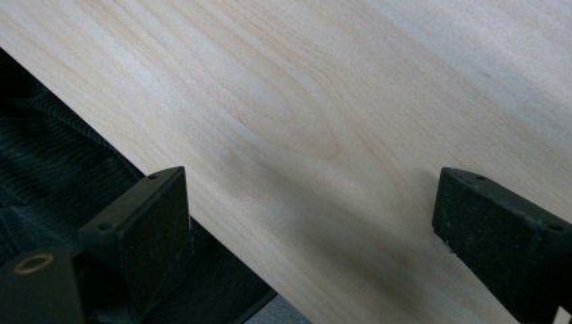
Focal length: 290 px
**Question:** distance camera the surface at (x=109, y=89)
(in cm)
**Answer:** 12.9 centimetres.

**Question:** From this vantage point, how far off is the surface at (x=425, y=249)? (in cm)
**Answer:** 11.0 centimetres.

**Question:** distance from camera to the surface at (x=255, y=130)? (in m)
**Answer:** 0.117 metres.

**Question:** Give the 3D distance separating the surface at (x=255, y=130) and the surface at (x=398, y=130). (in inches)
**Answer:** 2.1 inches.

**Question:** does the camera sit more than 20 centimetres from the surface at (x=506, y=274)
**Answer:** No.

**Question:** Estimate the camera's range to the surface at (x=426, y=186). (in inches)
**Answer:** 4.2 inches.

